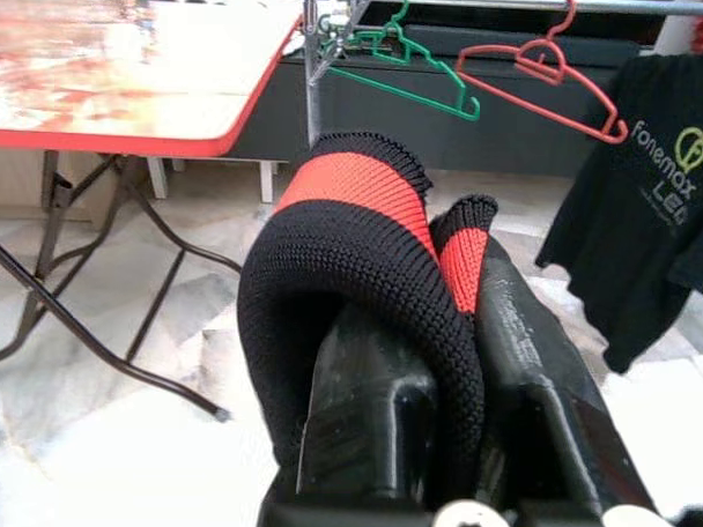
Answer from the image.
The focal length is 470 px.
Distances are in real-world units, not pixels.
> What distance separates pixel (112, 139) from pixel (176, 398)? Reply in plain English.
Taking depth into account, pixel (112, 139) and pixel (176, 398) are 79.6 cm apart.
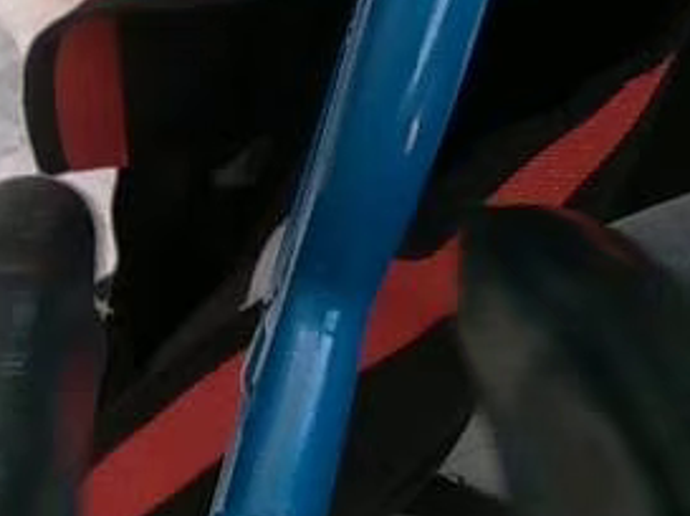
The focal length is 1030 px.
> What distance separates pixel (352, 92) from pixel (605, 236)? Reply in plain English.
Taking depth into account, pixel (352, 92) and pixel (605, 236) are 3.0 cm apart.
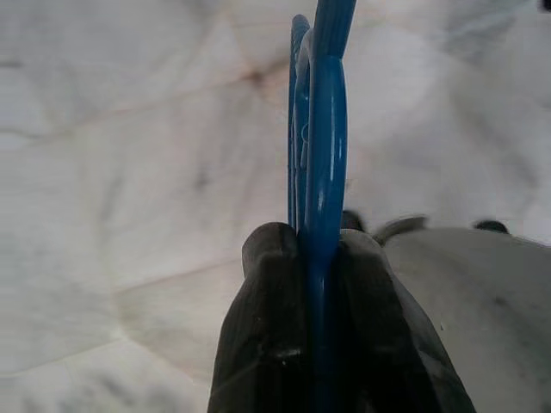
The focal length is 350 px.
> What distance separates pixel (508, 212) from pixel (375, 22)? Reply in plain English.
Taking depth into account, pixel (508, 212) and pixel (375, 22) are 43.6 cm apart.
